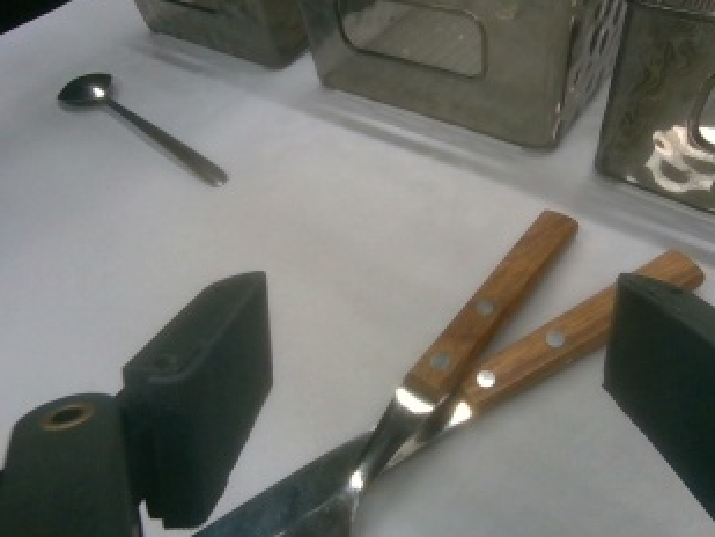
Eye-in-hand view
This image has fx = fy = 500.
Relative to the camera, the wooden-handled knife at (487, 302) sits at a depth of 16.9 cm.
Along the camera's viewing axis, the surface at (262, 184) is 25.8 cm out.
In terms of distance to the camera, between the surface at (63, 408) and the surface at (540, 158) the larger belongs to the surface at (540, 158).
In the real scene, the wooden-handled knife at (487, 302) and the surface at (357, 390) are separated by 5.5 cm, point to point.
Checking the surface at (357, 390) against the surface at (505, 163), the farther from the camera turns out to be the surface at (505, 163).
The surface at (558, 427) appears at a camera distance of 15.6 cm.
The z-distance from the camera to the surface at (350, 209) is 23.5 cm.
